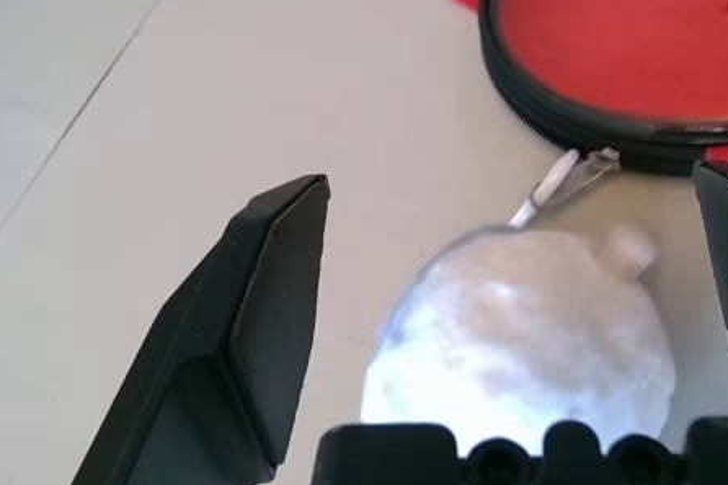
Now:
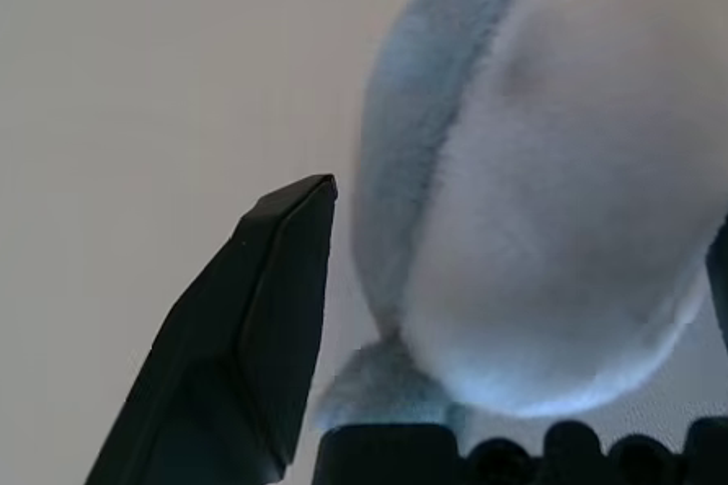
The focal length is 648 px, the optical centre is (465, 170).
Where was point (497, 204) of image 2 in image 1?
hidden
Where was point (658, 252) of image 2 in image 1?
out of view
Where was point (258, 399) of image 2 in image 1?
on the gripper
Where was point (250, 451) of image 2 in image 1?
on the gripper
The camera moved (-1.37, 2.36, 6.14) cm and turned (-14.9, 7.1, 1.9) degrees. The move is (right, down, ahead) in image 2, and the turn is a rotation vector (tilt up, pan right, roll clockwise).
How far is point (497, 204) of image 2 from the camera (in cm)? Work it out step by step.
Same point in image 1: hidden, so can't triangulate
Depth by eye ≈ 9.5 cm
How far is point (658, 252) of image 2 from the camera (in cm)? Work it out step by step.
Same point in image 1: out of view, so can't triangulate
Depth by eye ≈ 9.6 cm
